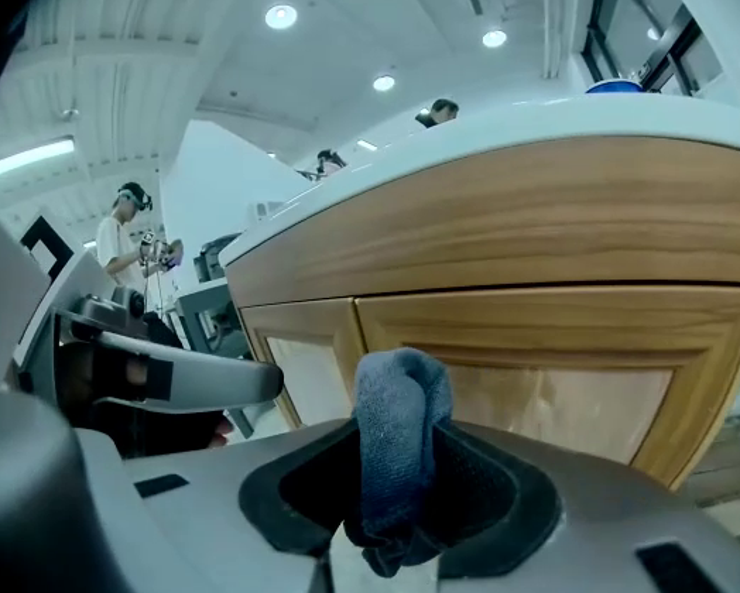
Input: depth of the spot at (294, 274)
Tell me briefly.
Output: The camera is 21.2 centimeters from the spot at (294, 274).
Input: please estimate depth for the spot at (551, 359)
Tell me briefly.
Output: I'd estimate 9.3 centimeters.
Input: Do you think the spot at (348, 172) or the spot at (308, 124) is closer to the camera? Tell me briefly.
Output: The spot at (348, 172), I think.
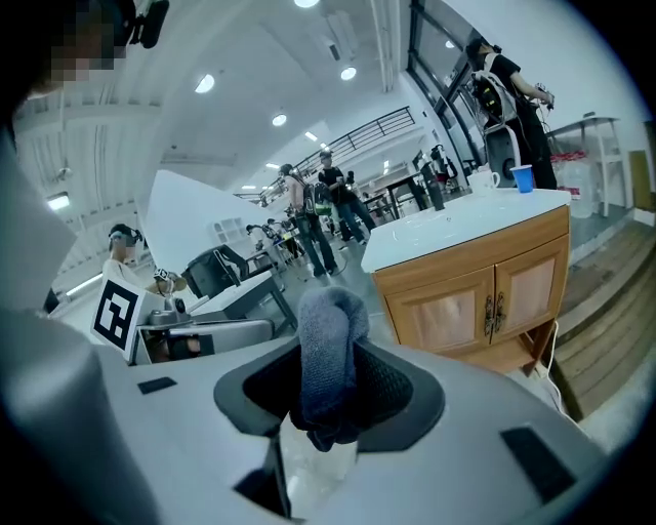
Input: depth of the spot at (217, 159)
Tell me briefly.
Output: The camera is 407.7 centimeters from the spot at (217, 159).
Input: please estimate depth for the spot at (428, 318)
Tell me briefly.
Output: I'd estimate 35.4 centimeters.
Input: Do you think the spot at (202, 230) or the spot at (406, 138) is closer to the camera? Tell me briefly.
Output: The spot at (202, 230), I think.
